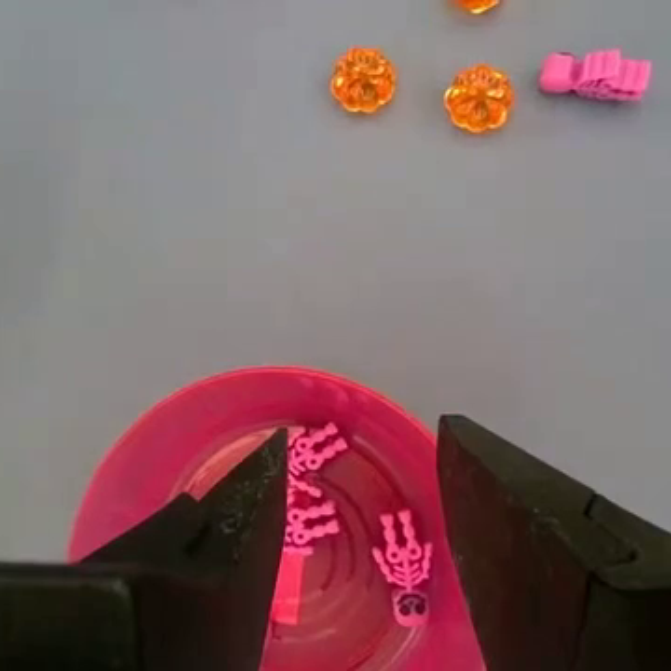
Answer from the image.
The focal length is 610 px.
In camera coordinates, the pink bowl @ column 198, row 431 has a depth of 8 inches.
